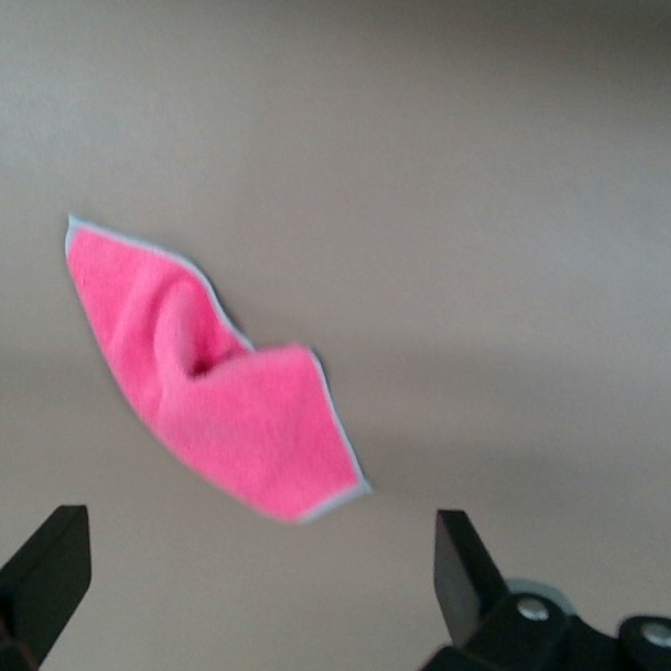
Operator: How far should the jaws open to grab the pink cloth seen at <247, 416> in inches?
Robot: around 3.9 inches
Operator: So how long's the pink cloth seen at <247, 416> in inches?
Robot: around 10.7 inches
